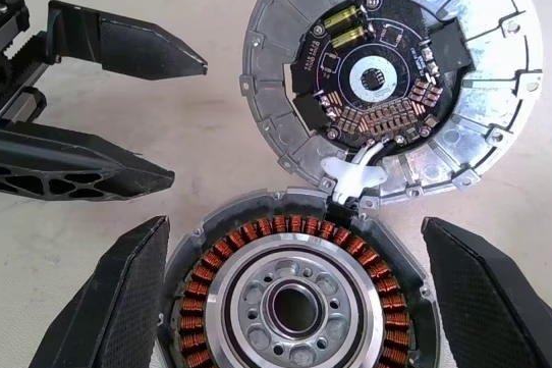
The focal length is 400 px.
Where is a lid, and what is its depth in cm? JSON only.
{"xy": [391, 80], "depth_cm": 12.7}
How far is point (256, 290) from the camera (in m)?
0.132
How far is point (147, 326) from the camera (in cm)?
8.4
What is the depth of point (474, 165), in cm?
12.5
